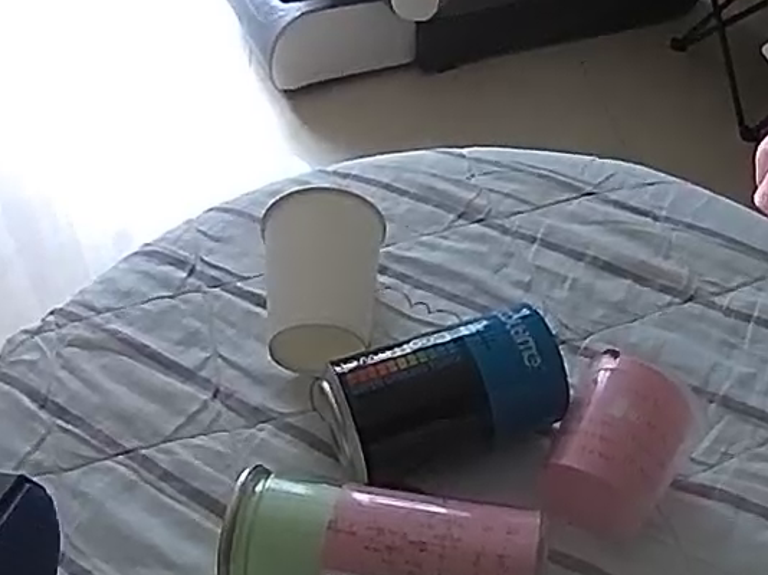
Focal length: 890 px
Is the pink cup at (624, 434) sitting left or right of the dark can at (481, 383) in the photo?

right

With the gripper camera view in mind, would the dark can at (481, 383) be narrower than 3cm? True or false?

false

